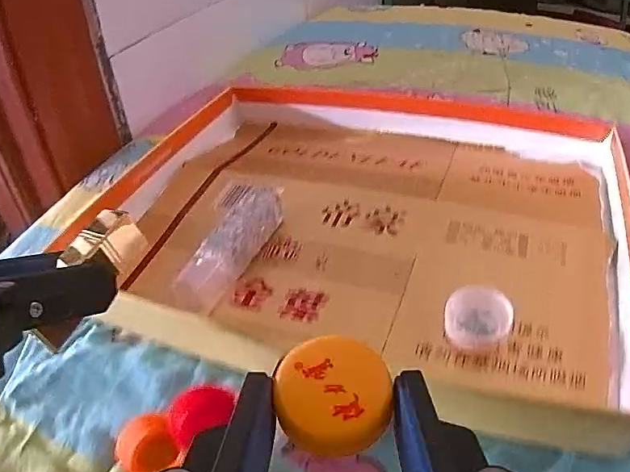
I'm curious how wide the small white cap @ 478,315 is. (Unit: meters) About 0.031 m
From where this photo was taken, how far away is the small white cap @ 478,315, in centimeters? About 21.2 cm
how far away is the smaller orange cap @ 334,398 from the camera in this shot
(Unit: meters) About 0.114 m
